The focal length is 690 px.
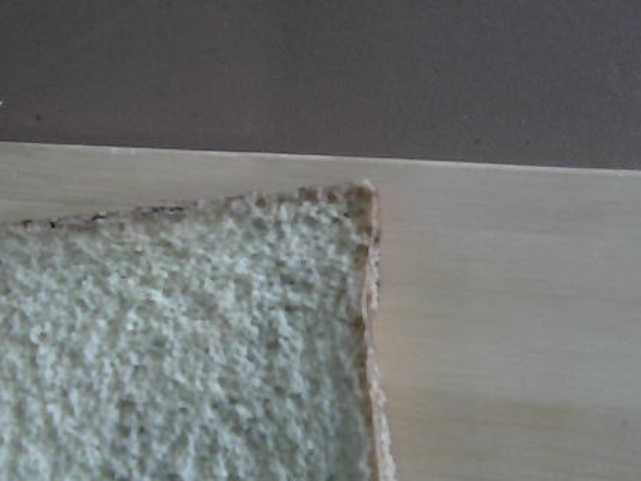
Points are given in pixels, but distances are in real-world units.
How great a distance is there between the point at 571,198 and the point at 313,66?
0.077 meters

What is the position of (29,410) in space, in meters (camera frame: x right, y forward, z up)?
(-0.064, 0.148, -0.037)

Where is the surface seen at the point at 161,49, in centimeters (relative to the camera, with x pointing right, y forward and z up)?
(-4.6, 19.8, 5.5)

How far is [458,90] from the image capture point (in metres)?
0.186

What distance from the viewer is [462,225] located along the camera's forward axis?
17.1cm

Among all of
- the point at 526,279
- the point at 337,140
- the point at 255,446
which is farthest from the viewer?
the point at 337,140

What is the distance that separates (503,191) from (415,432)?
63 millimetres

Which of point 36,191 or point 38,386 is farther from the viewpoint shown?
point 36,191

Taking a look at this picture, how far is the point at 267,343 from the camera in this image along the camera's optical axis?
14.9 cm

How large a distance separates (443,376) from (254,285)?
0.052 metres

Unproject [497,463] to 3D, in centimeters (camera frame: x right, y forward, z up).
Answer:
(4.2, 16.3, -5.3)

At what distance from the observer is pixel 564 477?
16.1cm

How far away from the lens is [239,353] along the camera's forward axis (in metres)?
0.149

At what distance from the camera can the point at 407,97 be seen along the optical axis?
0.187 meters

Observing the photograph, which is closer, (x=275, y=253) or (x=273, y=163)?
(x=275, y=253)

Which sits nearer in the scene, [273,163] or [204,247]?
[204,247]

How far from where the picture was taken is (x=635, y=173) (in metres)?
0.168

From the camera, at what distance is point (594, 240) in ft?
0.546

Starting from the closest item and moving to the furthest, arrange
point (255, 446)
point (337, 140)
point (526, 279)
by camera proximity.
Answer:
1. point (255, 446)
2. point (526, 279)
3. point (337, 140)

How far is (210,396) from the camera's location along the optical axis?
148 millimetres

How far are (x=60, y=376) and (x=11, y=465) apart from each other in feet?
0.072

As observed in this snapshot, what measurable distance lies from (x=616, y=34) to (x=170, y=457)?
0.499 feet

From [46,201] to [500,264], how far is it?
119mm
